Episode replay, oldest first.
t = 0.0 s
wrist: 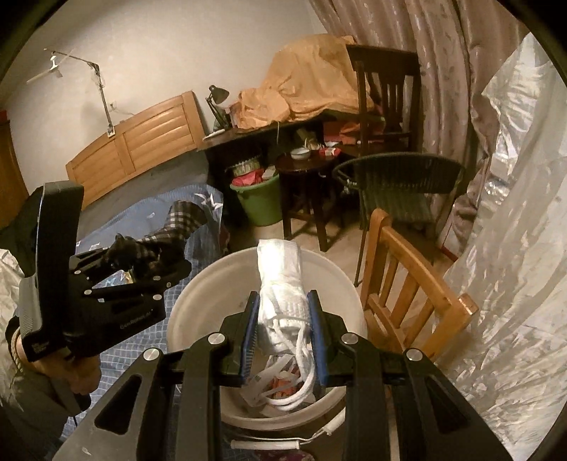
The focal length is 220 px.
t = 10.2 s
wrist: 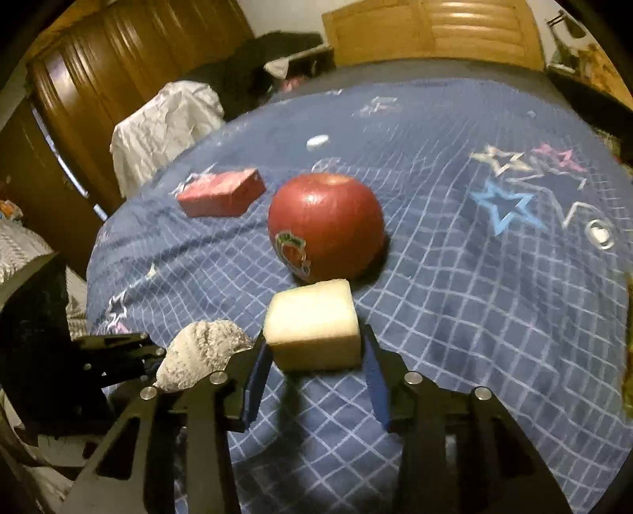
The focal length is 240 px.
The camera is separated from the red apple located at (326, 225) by 14.3 centimeters.
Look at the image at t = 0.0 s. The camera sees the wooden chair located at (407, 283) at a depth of 32.4 centimeters.
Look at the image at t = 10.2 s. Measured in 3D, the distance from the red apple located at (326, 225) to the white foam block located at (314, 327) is 6.4 centimeters.
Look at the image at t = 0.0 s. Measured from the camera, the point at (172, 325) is 24.5 centimeters away.
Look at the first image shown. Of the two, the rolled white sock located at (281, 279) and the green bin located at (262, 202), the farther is the green bin.
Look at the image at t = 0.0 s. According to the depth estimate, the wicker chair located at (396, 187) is 61.4 centimeters from the camera.
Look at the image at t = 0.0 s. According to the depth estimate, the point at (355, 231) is 121.0 centimeters from the camera.
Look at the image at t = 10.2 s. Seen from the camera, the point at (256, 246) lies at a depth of 23.2 centimeters.
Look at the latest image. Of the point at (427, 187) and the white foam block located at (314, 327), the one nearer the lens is the white foam block located at (314, 327).
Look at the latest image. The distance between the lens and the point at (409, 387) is 7.0 centimeters.
